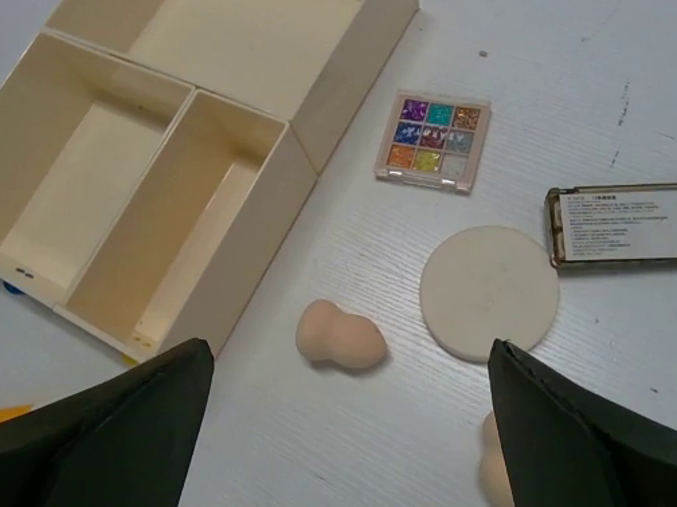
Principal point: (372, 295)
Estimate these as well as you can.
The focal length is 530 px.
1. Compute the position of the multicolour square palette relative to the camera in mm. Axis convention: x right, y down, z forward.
(41, -110, 377)
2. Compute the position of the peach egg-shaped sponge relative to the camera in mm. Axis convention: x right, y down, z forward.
(-20, 27, 321)
